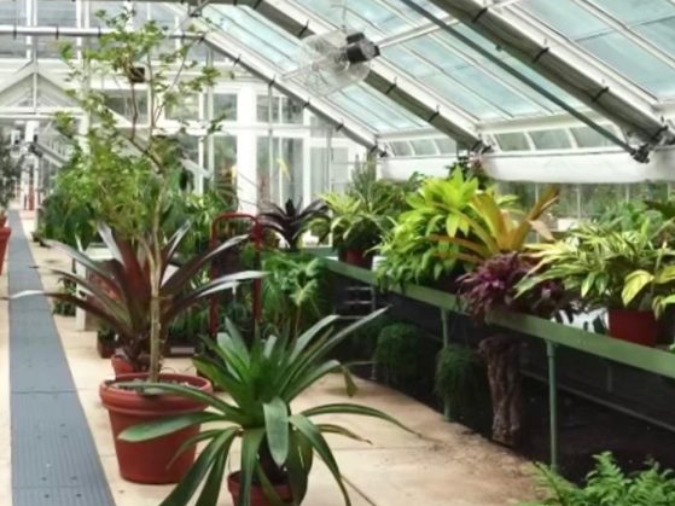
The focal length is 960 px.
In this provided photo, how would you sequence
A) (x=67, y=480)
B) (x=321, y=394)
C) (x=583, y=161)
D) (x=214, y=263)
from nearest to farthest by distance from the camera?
(x=67, y=480)
(x=321, y=394)
(x=214, y=263)
(x=583, y=161)

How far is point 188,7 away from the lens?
11462mm

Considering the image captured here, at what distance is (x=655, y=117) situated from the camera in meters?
8.95

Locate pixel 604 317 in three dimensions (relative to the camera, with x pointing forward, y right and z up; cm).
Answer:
(449, 118, -28)

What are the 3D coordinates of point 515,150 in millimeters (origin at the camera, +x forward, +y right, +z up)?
(11803, 2088, 1227)

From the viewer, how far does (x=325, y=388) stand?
6.71 metres

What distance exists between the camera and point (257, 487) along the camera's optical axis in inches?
148

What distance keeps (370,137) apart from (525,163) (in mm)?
3777

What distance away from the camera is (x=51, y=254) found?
17037mm

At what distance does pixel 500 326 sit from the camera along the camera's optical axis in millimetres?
5014

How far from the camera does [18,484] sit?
4208 mm

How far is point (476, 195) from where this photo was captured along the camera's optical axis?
5160 millimetres

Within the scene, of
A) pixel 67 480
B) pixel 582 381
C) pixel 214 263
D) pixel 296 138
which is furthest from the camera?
pixel 296 138

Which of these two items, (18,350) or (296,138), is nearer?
(18,350)

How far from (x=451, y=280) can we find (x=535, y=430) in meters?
0.88

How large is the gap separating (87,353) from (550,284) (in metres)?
4.53

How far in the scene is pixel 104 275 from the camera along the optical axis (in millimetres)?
4726

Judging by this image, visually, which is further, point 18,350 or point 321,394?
point 18,350

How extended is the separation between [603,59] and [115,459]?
233 inches

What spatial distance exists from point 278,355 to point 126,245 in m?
1.27

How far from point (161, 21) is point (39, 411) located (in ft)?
30.4

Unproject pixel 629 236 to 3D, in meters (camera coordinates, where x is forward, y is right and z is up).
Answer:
(4.02, 1.15, 0.07)

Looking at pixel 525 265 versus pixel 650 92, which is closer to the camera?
pixel 525 265
